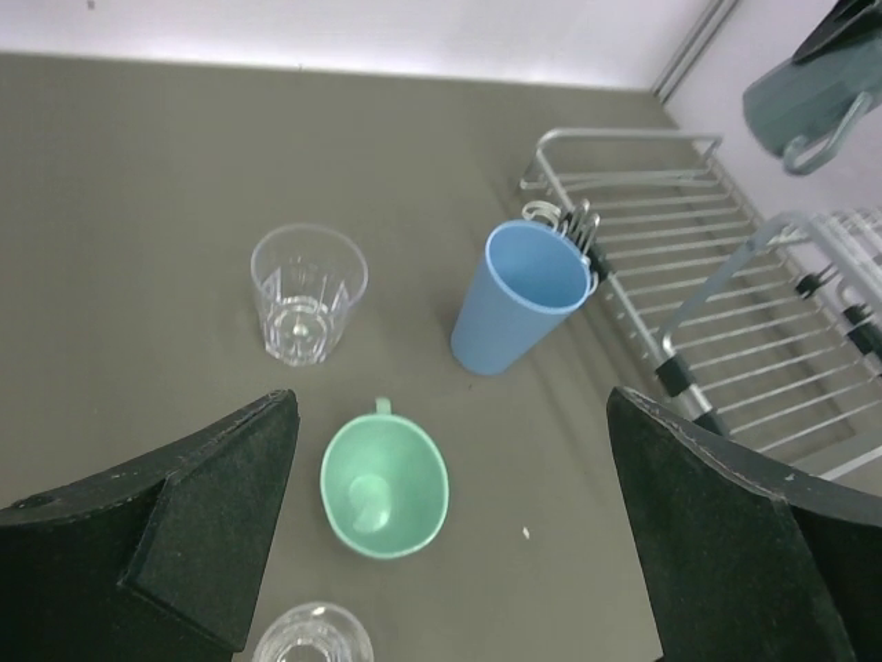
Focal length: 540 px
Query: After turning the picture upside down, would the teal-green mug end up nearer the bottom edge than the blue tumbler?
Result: no
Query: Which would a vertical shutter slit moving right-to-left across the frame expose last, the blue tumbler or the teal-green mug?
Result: the teal-green mug
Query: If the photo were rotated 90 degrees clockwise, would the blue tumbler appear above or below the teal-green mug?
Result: below
